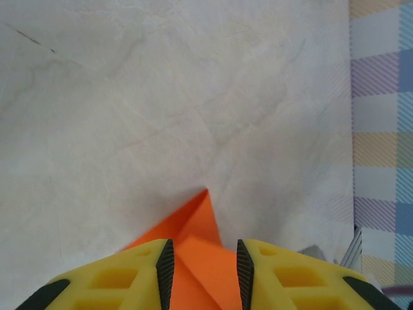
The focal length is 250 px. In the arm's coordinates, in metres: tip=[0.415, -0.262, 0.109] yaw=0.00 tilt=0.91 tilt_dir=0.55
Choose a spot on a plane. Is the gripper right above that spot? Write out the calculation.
Plane: pixel (197, 226)
Where the gripper would land: (95, 212)
Gap right in the picture ≈ 0.085 m
Gap up in the picture ≈ -0.027 m
Picture right, in the arm's axes = (cos(yaw), sin(yaw)) = (cos(0.00), sin(0.00)) = (1.000, 0.000)
Picture up, in the arm's axes = (-sin(yaw), cos(yaw)) = (0.000, 1.000)
Move = gap right × picture right + gap up × picture up = 0.085 × (1.000, 0.000) + (-0.027) × (0.000, 1.000) = (0.085, -0.027) m
New position = tip + move = (0.415, -0.262) + (0.085, -0.027) = (0.500, -0.289) m
Length of the move = √(0.085² + (-0.027)²) = 0.089 m
Lined up (within 0.02 m)? 0.089 ≥ 0.02, so no
